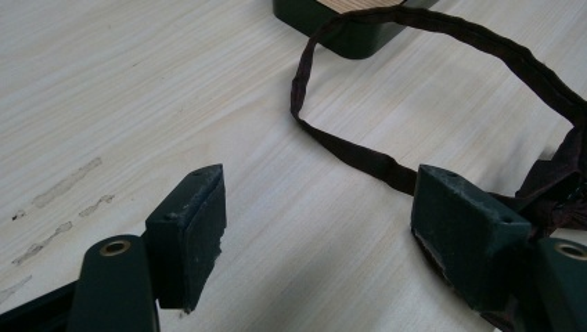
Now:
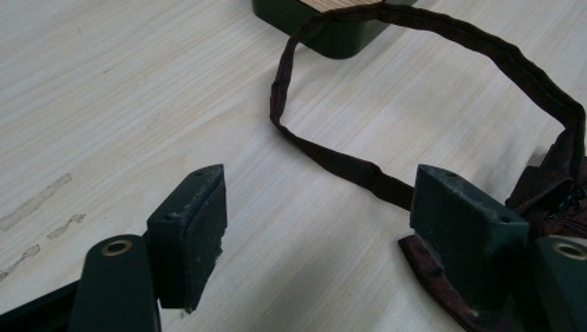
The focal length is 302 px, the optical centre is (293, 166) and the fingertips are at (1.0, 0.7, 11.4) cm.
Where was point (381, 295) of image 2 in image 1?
[394, 279]
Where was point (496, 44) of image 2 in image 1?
[508, 46]
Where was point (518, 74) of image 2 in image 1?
[529, 74]
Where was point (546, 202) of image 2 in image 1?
[555, 192]
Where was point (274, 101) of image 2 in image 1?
[295, 96]
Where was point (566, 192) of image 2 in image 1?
[575, 184]
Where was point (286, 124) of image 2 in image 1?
[305, 117]
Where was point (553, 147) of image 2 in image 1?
[561, 145]
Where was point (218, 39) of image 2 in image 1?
[240, 38]
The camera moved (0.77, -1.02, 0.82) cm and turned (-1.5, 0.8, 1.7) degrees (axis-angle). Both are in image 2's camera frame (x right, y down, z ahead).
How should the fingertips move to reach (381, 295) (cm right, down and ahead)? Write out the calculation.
In image 1: (394, 279)
Lens distortion: small
Corrected for the turn = (394, 279) rotated by (1.5, -0.8, -1.7) degrees = (392, 267)
Shift in y = 267 − 295 = -28 px
Pixels from centre = 267 − 166 = 101 px
Depth = (focal length × move down − pixels from centre × move ahead) / shift = (302 × (-1.02) − 101 × 0.82) / (-28) = (-308.04 − 82.82) / (-28) = -390.86 / (-28) = 14.0 cm
Right of the camera = (x − centre x) × depth / focal length = (381 − 293) × 14.0 / 302 = 4.1 cm
Down from the camera = (y − centre y) × depth / focal length = (295 − 166) × 14.0 / 302 = 6.0 cm
Offset = (right, down, depth) − fingertips = (4.1, 6.0, 14.0) − (1.0, 0.7, 11.4) = (3.1, 5.3, 2.6) cm
If I closed now, would that point be between the fingertips? no
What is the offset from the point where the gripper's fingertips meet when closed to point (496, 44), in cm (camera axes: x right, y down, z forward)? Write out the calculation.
In image 1: (508, 46)
Lens distortion: small
Corrected for the turn = (508, 46) rotated by (1.5, -0.8, -1.7) degrees = (500, 32)
Shift in y = 32 − 44 = -12 px
Pixels from centre = 32 − 166 = -134 px
Depth = (focal length × move down − pixels from centre × move ahead) / shift = (302 × (-1.02) − (-134) × 0.82) / (-12) = (-308.04 − (-109.88)) / (-12) = -198.16 / (-12) = 16.5 cm
Right of the camera = (x − centre x) × depth / focal length = (496 − 293) × 16.5 / 302 = 11.1 cm
Down from the camera = (y − centre y) × depth / focal length = (44 − 166) × 16.5 / 302 = -6.7 cm
Offset = (right, down, depth) − fingertips = (11.1, -6.7, 16.5) − (1.0, 0.7, 11.4) = (10.1, -7.4, 5.1) cm
If I closed now, would that point be between the fingertips? no
